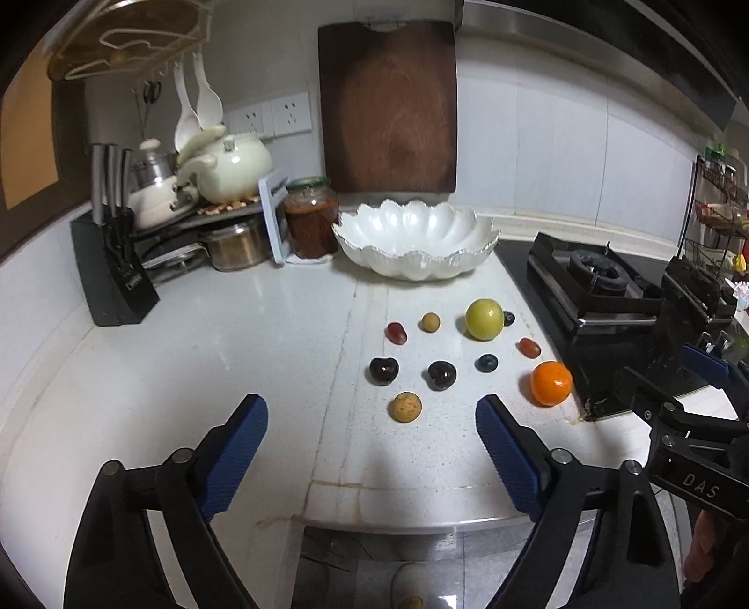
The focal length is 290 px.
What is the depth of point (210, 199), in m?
0.455
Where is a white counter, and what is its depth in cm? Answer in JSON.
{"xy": [211, 337], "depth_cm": 36.1}
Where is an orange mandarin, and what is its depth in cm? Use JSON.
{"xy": [551, 383], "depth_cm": 22.7}
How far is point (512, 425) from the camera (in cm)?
8.1
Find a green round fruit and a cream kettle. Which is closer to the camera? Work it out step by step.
Green round fruit: at (485, 319), depth: about 30.5 cm
Cream kettle: at (234, 167), depth: about 42.1 cm
Depths: 30.5 < 42.1
Closer: green round fruit
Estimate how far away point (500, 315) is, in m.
0.307
